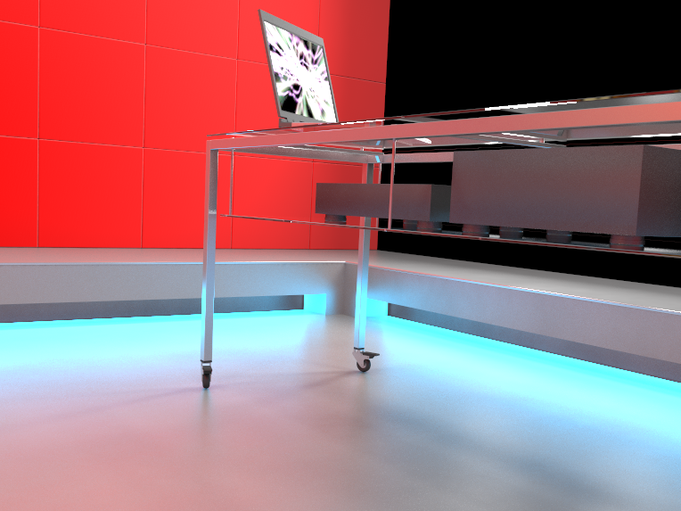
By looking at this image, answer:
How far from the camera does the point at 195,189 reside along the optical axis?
13.6ft

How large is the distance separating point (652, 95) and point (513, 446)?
96 centimetres

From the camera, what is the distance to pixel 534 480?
154cm

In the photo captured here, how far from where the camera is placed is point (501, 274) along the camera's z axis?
345cm

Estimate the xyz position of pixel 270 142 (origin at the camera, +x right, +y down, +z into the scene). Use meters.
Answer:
(-0.16, -0.26, 1.87)

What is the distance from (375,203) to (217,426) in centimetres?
63

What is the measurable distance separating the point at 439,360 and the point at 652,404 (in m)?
0.74

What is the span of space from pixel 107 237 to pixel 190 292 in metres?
0.82

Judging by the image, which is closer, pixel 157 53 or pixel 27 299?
pixel 27 299

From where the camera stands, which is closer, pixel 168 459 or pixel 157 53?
pixel 168 459

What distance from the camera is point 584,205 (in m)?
1.32

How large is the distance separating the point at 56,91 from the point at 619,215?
10.1 feet

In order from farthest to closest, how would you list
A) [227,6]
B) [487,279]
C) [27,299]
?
1. [227,6]
2. [487,279]
3. [27,299]

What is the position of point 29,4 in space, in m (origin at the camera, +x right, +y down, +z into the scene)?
(-1.39, -1.12, 3.62)

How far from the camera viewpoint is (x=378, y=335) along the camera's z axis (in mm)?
3183

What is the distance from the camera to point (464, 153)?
155 centimetres

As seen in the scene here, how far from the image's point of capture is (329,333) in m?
3.19

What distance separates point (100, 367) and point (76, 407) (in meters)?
0.46

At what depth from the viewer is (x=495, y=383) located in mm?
2392

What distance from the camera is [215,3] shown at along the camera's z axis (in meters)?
4.12

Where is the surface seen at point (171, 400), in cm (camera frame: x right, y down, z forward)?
(-43, 37, 202)

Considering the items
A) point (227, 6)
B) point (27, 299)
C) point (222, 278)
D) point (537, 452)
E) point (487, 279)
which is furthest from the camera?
point (227, 6)

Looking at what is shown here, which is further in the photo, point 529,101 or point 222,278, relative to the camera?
point 529,101
